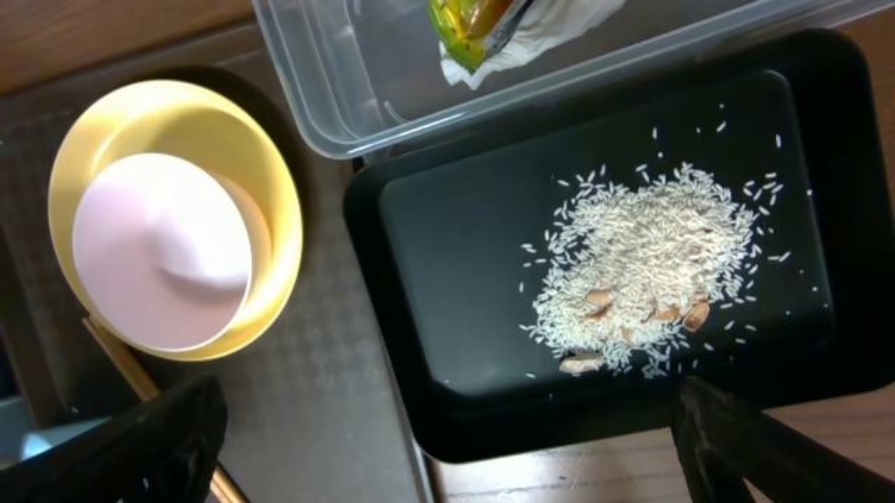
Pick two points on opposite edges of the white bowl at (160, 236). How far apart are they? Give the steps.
Real span: about 12.1 cm
Edges: (162, 154), (162, 350)
Span in pixels = 350 - 154 = 196 px
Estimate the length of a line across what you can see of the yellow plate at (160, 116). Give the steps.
Real span: about 18.4 cm
Edges: (77, 121), (274, 319)
Span in pixels = sqrt((274 - 77)^2 + (319 - 121)^2) = 279 px
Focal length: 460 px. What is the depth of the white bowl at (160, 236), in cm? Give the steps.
Distance = focal length * real span / span in pixels = 460 * 12.1 / 196 = 28.4 cm
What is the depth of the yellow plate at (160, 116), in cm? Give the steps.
Distance = focal length * real span / span in pixels = 460 * 18.4 / 279 = 30.3 cm
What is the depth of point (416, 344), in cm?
30.5
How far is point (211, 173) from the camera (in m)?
0.262
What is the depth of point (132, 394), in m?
0.345
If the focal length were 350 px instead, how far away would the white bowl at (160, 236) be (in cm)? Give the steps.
Distance = focal length * real span / span in pixels = 350 * 12.1 / 196 = 21.6 cm
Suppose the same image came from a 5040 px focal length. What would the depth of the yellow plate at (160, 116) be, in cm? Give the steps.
Distance = focal length * real span / span in pixels = 5040 * 18.4 / 279 = 332.4 cm
